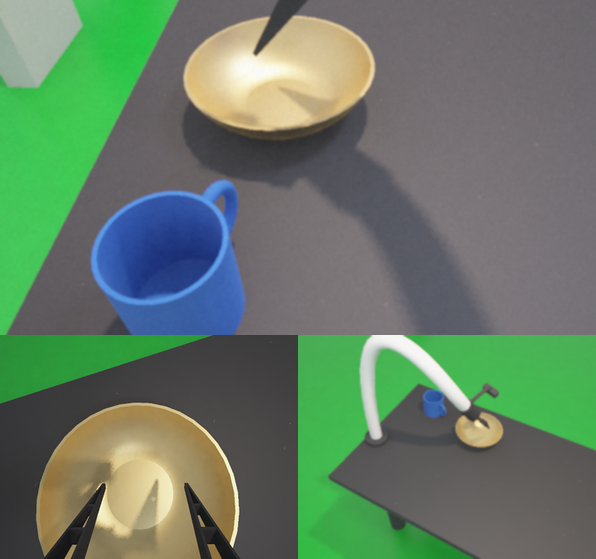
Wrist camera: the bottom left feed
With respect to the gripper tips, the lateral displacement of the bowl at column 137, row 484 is 1.0 cm to the left.
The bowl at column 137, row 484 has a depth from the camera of 21.0 cm.
